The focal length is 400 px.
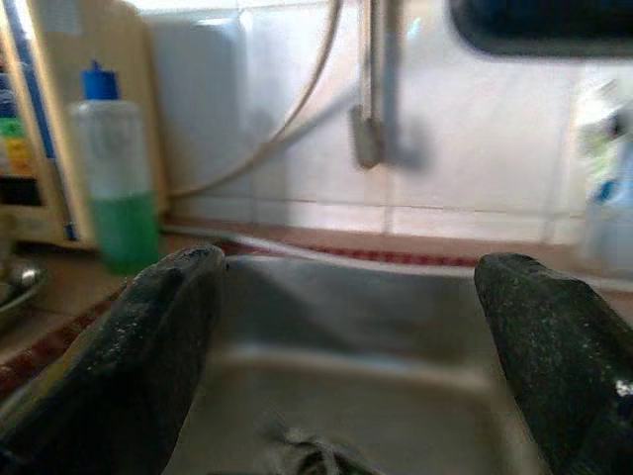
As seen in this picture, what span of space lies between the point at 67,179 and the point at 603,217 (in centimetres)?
52.0

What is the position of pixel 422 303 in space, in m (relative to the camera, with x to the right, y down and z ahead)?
(0.120, 0.078, 0.443)

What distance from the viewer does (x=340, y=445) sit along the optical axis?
15.70 inches

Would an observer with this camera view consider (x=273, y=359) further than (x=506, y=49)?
Yes

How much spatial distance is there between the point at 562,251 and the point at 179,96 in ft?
1.693

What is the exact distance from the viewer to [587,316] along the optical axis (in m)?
0.066

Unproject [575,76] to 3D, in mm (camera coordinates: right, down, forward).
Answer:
(278, -168, 422)

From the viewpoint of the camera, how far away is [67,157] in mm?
390

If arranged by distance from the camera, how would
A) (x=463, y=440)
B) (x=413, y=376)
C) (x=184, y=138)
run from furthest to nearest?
(x=184, y=138)
(x=413, y=376)
(x=463, y=440)

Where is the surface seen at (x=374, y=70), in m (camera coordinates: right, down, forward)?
(0.066, -0.184, 0.447)

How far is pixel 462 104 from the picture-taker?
1.492ft

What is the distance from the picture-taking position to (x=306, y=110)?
1.632 feet

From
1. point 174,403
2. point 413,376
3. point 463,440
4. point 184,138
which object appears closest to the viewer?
point 174,403

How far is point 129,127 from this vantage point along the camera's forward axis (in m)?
0.376

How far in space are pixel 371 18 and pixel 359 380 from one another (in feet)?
1.356

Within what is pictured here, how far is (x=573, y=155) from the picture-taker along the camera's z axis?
44.5 cm

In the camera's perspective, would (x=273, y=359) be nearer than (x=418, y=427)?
No

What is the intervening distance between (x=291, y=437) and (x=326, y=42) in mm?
402

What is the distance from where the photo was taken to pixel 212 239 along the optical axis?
0.504 meters

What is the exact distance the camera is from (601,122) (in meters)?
0.337

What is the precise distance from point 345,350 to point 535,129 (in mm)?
340

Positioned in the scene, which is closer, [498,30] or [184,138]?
[498,30]

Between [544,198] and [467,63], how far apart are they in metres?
0.181
